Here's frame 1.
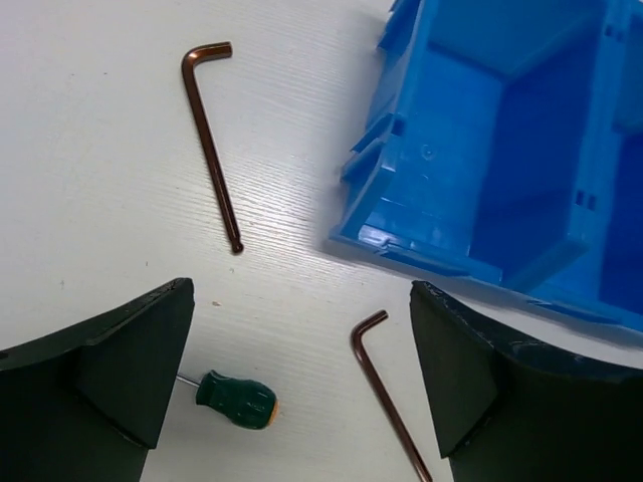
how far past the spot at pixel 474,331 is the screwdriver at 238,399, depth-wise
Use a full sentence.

Along the optical axis, the screwdriver at 238,399 is offset behind the spot at pixel 474,331 by 19.8 cm.

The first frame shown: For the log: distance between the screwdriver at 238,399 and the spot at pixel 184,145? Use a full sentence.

Measured point to point, the screwdriver at 238,399 and the spot at pixel 184,145 are 20.6 cm apart.

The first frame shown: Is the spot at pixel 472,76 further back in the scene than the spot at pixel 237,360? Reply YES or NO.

YES

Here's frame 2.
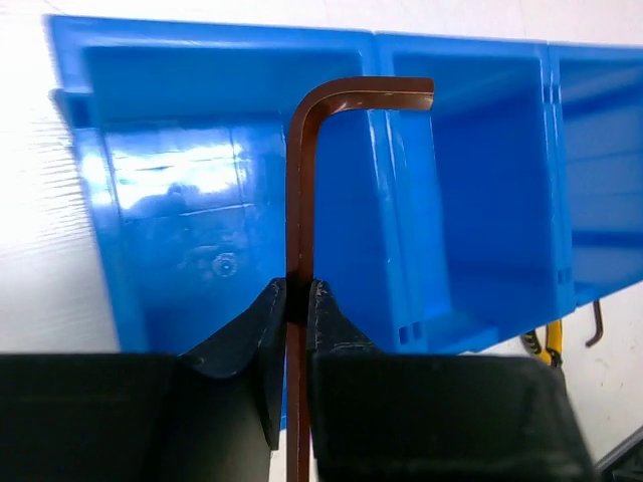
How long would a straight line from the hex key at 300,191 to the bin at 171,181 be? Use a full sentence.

From the hex key at 300,191 to the bin at 171,181 it is 16.6 cm.

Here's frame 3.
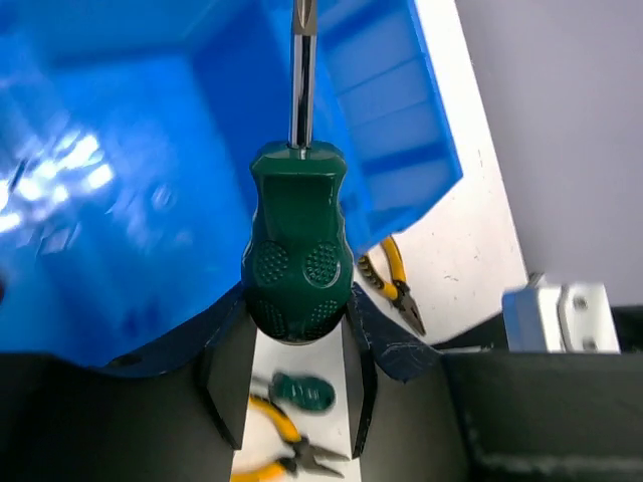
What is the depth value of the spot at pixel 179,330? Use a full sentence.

The camera is separated from the spot at pixel 179,330 by 9.4 cm.

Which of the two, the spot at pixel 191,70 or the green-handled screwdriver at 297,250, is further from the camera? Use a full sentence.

Of the spot at pixel 191,70 and the green-handled screwdriver at 297,250, the one with the larger depth is the spot at pixel 191,70.

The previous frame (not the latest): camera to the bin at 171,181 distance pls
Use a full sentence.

The distance from the camera to the bin at 171,181 is 27.0 cm.

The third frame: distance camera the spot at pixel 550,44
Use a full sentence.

The scene depth at the spot at pixel 550,44 is 58.0 cm.

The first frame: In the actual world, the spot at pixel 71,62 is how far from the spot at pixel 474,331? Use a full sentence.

As the crow flies, the spot at pixel 71,62 to the spot at pixel 474,331 is 36.0 cm.

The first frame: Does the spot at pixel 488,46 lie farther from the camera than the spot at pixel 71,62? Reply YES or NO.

YES

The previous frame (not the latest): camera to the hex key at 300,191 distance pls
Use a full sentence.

The scene depth at the hex key at 300,191 is 13.5 cm.

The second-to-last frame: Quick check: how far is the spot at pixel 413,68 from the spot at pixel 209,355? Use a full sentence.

The spot at pixel 413,68 and the spot at pixel 209,355 sit about 22.8 cm from each other.

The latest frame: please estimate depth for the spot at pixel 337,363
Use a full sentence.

In camera coordinates, the spot at pixel 337,363 has a depth of 40.6 cm.

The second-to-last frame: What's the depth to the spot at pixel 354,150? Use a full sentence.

In camera coordinates, the spot at pixel 354,150 has a depth of 23.1 cm.

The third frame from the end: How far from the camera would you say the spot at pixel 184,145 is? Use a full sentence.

The distance between the lens and the spot at pixel 184,145 is 32.5 cm.

